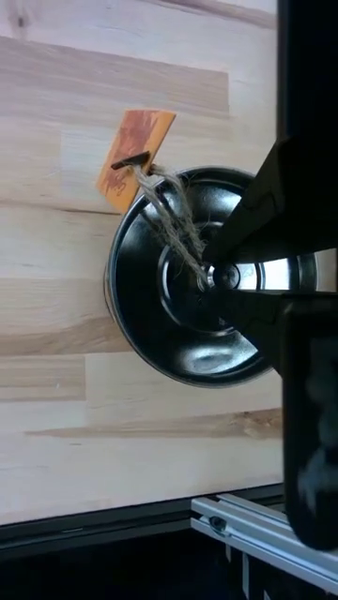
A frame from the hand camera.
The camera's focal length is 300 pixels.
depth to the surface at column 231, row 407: 19.3 centimetres
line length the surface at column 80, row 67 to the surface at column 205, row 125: 7.7 centimetres
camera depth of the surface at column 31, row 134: 16.3 centimetres
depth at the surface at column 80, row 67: 16.7 centimetres
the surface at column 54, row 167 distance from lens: 16.6 centimetres
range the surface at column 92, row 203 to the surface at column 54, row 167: 2.8 centimetres
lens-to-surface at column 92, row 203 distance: 17.1 centimetres
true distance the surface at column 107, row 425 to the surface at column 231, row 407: 7.7 centimetres
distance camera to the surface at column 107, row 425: 17.7 centimetres
